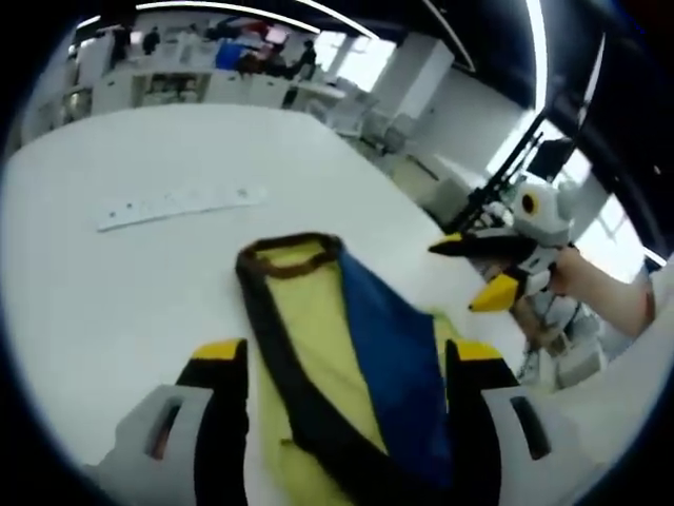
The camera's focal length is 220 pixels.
Prompt: Tell me the distance from the viewpoint to the point at x=428, y=293.
Response: Roughly 0.380 m

Prompt: Can you tell if the point at x=339, y=207 is closer to the camera than the point at x=458, y=70? Yes or no?
Response: Yes

Prompt: Camera distance of the point at x=444, y=151?
Response: Roughly 3.994 m

Prompt: Estimate the camera's range to the point at x=308, y=400.
Response: Roughly 0.168 m

